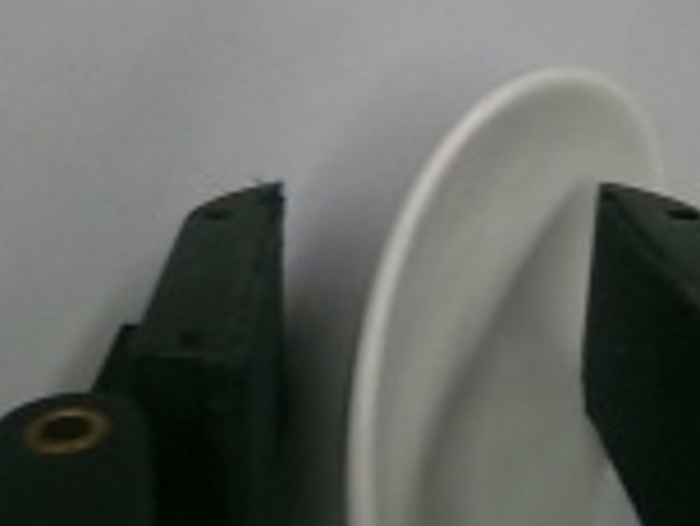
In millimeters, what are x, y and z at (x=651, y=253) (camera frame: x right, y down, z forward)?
(25, -1, 84)

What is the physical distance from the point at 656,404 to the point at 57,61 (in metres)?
0.084

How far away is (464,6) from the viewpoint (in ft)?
0.438

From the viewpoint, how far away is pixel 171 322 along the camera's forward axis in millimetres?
74

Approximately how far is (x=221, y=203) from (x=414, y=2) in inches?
2.14

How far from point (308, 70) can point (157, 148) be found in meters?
0.022

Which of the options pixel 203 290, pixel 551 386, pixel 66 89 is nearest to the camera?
pixel 203 290

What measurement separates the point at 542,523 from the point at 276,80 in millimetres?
64

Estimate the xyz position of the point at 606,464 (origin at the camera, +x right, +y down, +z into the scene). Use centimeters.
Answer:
(2.5, 1.9, 9.6)

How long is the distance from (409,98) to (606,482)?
2.17 inches

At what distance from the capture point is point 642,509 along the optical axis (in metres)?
0.084

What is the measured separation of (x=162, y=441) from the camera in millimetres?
71

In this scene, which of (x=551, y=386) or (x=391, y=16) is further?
(x=391, y=16)

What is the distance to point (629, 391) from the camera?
0.087 meters

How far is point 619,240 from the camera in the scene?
89mm

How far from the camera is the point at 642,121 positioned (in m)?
0.127

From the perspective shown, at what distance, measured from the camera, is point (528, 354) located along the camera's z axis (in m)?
0.099

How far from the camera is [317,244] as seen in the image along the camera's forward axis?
0.116m

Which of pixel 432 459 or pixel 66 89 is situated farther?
pixel 66 89

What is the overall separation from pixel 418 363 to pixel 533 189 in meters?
0.025

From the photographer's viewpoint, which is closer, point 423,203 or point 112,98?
point 423,203

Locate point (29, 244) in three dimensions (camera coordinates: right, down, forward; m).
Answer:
(-0.037, -0.002, 0.115)

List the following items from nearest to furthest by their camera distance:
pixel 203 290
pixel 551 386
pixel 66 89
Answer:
pixel 203 290 → pixel 551 386 → pixel 66 89
